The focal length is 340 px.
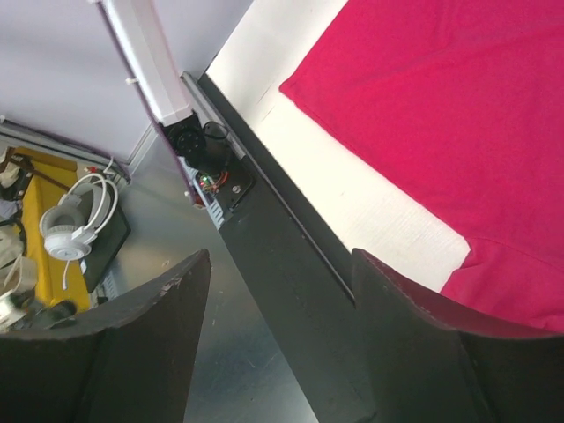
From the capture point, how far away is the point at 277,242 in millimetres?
525

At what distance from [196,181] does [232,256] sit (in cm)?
19.5

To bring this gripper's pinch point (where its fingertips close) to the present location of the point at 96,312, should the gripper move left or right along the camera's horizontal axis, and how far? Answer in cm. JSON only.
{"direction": "left", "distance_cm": 4.4}

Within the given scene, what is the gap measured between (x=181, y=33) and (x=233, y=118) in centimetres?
27.4

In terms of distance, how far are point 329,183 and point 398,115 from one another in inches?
5.05

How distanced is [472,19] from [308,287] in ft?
1.288

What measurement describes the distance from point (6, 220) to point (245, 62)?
8.314ft

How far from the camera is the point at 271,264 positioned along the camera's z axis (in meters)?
0.521

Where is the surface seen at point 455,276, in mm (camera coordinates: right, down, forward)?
(181, 63, 359)

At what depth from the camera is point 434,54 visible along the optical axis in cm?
43.4

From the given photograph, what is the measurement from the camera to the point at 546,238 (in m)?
0.323

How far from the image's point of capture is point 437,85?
0.422m

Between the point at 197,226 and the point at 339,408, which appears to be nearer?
the point at 339,408

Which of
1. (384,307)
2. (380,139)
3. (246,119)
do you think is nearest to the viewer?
(384,307)

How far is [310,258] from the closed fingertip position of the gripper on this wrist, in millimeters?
338

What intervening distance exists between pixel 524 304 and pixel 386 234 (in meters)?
0.156

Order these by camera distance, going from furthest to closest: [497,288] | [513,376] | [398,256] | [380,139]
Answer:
[380,139], [398,256], [497,288], [513,376]

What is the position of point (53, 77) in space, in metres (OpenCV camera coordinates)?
(-0.465, -0.280, 0.689)

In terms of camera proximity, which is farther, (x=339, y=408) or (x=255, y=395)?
(x=255, y=395)

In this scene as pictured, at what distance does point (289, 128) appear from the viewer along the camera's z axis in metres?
0.564

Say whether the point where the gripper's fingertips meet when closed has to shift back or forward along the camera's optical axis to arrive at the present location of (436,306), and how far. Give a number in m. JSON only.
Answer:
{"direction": "back", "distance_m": 0.065}

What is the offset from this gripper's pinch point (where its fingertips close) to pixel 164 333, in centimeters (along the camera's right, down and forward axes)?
(-3.2, 1.5, -5.4)

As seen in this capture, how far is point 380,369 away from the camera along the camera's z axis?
11.1 cm

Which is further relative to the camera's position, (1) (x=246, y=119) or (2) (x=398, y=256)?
(1) (x=246, y=119)

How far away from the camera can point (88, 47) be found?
0.685 meters

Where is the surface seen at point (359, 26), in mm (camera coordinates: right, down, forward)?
(115, -286, 516)

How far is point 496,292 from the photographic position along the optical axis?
334 mm
